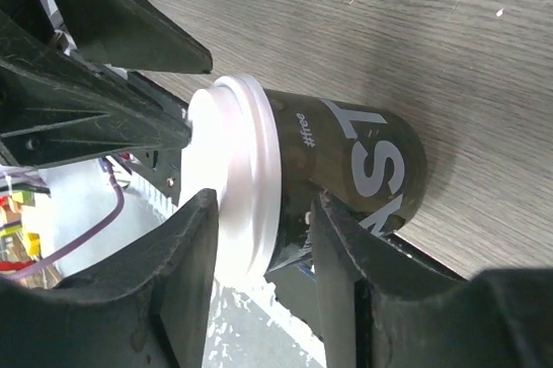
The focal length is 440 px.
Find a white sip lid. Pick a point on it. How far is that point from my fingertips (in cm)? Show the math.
Where the fingertips would meet: at (263, 204), depth ~ 14.9 cm
White sip lid: at (231, 155), depth ~ 14.8 cm
Ahead = object depth - fingertip depth = 14.8 - 14.9 = -0.1 cm
Right of the fingertips ~ -1.1 cm
Down from the fingertips ~ -1.7 cm
Total distance = sqrt(ahead**2 + right**2 + down**2) = sqrt((-0.1)**2 + (-1.1)**2 + (-1.7)**2) = 2.0 cm
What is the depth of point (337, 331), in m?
0.098
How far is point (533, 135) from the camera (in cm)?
18.8
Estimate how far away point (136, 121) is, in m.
0.194
